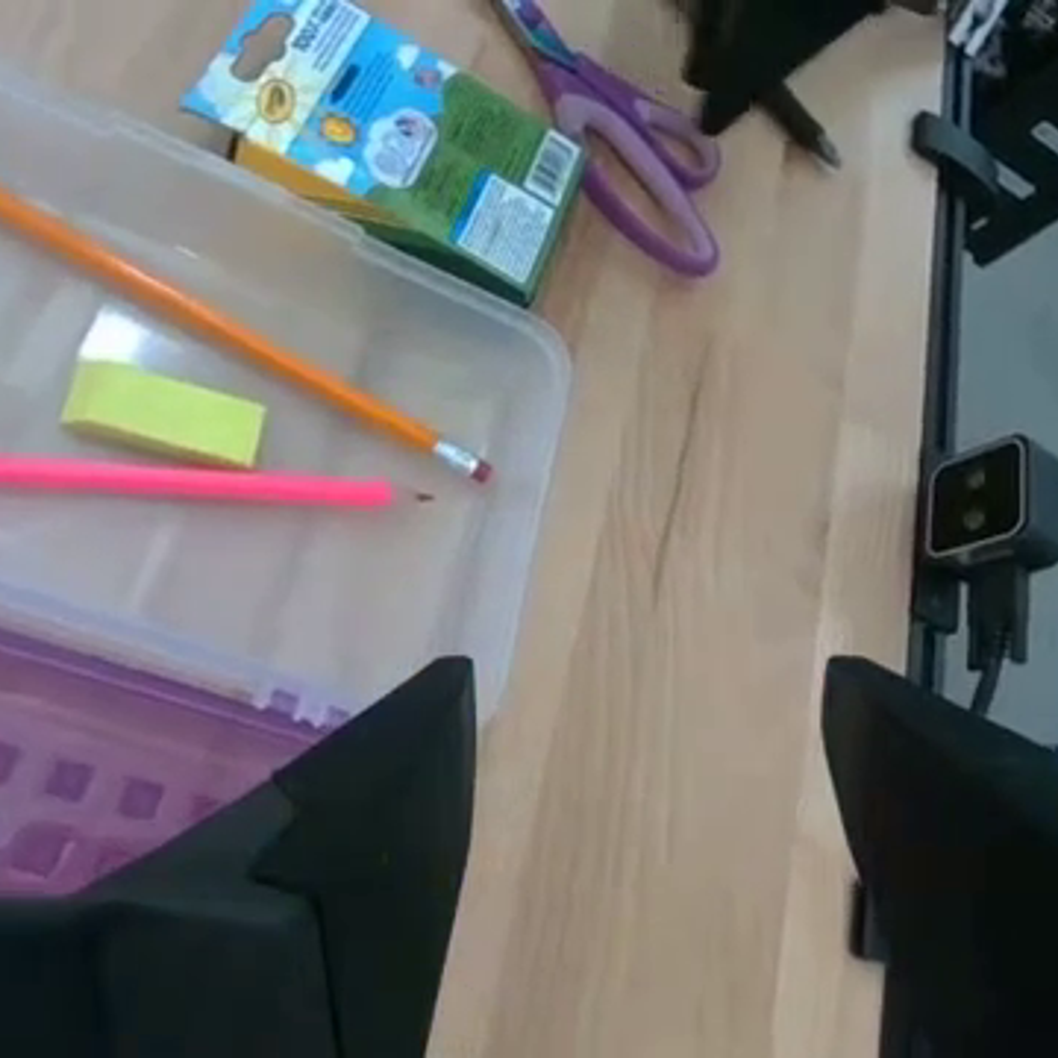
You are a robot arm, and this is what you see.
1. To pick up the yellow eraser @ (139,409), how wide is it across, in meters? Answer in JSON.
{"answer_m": 0.020}
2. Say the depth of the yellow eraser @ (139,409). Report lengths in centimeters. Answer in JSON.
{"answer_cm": 25.2}
